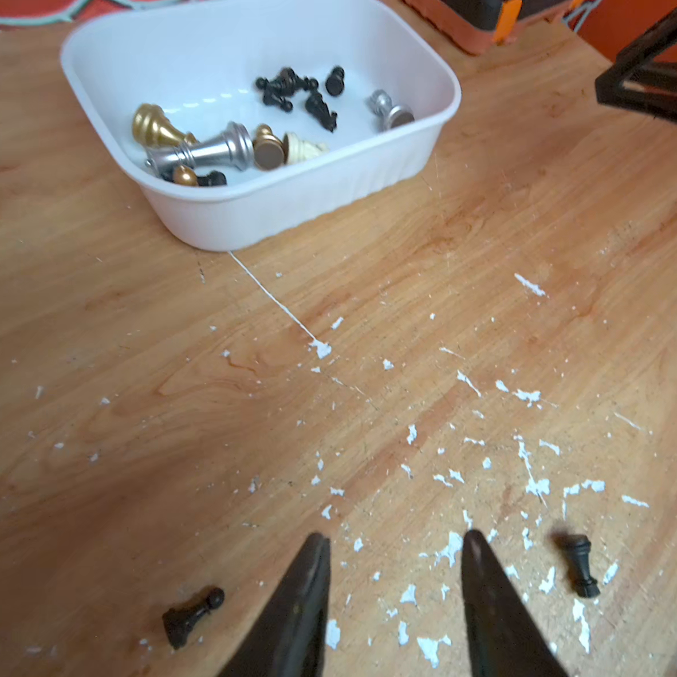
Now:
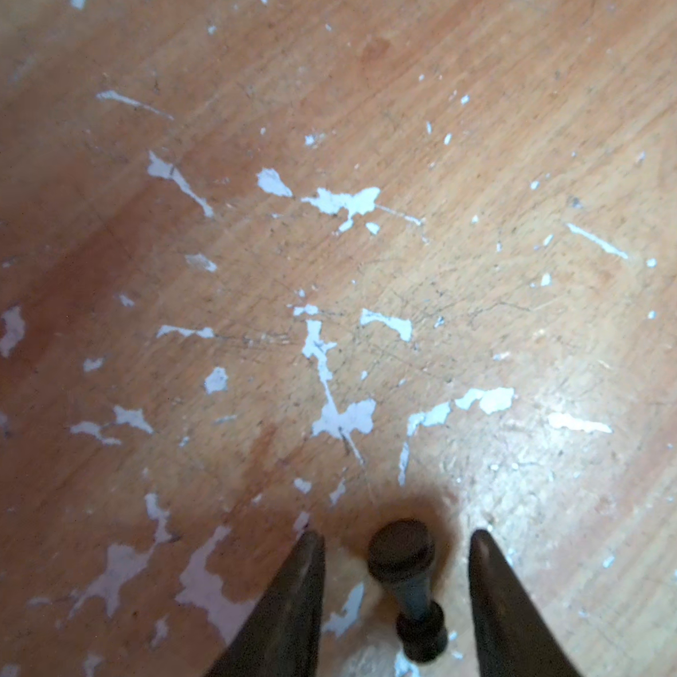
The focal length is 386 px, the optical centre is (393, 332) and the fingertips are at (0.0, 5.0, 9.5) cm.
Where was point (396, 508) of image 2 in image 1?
[564, 530]
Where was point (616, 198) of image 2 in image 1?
[630, 403]
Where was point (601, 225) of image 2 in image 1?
[627, 413]
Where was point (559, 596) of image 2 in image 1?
[641, 587]
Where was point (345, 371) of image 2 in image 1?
[535, 465]
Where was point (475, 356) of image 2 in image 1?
[586, 465]
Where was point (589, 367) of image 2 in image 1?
[634, 475]
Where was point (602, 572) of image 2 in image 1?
[659, 578]
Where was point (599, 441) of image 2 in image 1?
[645, 510]
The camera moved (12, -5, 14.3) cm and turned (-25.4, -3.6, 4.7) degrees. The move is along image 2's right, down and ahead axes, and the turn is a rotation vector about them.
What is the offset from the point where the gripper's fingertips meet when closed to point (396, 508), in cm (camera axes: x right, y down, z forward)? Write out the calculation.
In image 1: (564, 530)
Lens distortion: small
Corrected for the turn = (564, 530) rotated by (25.4, 3.6, -4.7) degrees = (582, 333)
Parallax in x = 582 − 396 = 186 px
Pixels from centre = 582 − 393 = 189 px
Depth = (focal length × move right − pixels from centre × move ahead) / parallax = (386 × 12 − 189 × 14.3) / 186 = (4632 − 2702.7) / 186 = 1929.3 / 186 = 10.4 cm
Right of the camera ≈ 0.1 cm
Down from the camera ≈ 4.4 cm
From the fingertips = (right, down, depth) − fingertips = (0.1, 4.4, 10.4) − (0.0, 5.0, 9.5) = (0.1, -0.6, 0.9) cm
If I closed now, would that point be between the fingertips? maybe
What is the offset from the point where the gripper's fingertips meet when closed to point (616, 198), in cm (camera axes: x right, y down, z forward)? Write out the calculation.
In image 1: (630, 403)
Lens distortion: small
Corrected for the turn = (630, 403) rotated by (25.4, 3.6, -4.7) degrees = (671, 205)
Parallax in x = 671 − 616 = 55 px
Pixels from centre = 671 − 393 = 278 px
Depth = (focal length × move right − pixels from centre × move ahead) / parallax = (386 × 12 − 278 × 14.3) / 55 = (4632 − 3975.4) / 55 = 656.6 / 55 = 11.9 cm
Right of the camera ≈ 6.9 cm
Down from the camera ≈ -3.8 cm
From the fingertips = (right, down, depth) − fingertips = (6.9, -3.8, 11.9) − (0.0, 5.0, 9.5) = (6.9, -8.8, 2.4) cm
If I closed now, would that point be between the fingertips? no
